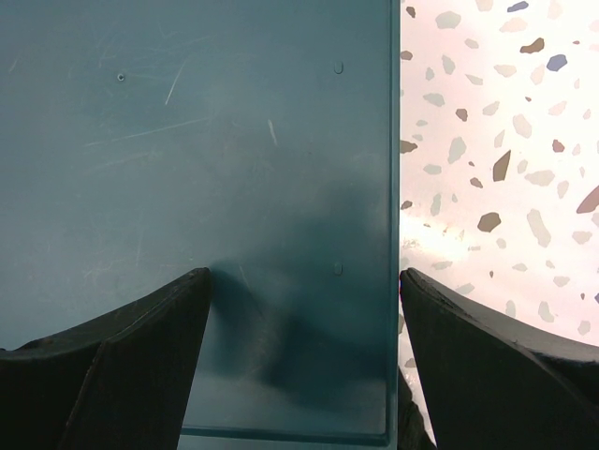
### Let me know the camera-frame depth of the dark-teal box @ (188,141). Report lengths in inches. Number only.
6.0

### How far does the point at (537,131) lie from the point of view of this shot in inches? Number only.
11.4

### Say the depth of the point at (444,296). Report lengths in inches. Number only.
4.3

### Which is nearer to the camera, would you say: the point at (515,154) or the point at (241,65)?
point at (241,65)

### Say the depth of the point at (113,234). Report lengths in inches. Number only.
6.2

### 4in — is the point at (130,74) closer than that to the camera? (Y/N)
N

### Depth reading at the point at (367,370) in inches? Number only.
5.8

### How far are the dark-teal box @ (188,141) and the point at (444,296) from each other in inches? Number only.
4.5

